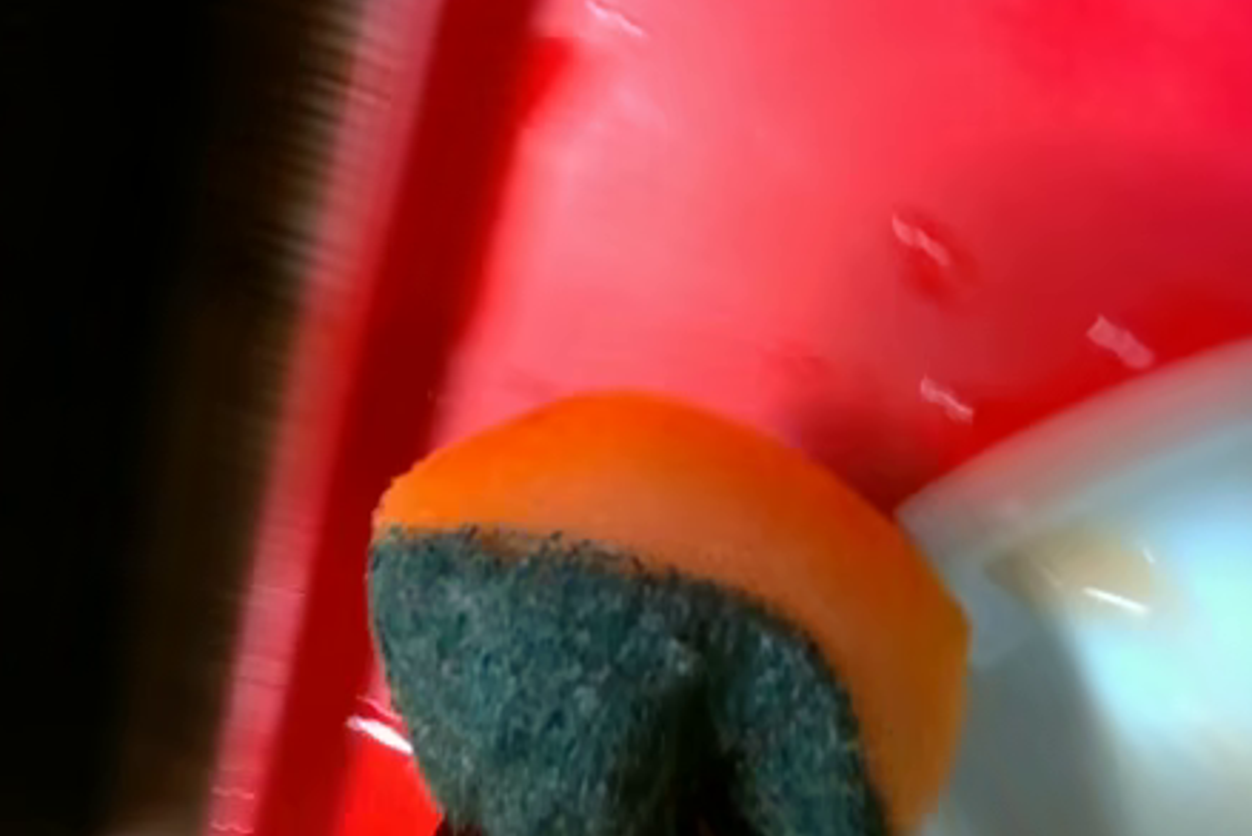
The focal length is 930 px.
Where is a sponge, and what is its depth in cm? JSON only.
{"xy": [671, 631], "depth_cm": 7.0}
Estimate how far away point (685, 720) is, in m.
0.071
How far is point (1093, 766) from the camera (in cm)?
10.3
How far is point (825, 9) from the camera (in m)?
0.103
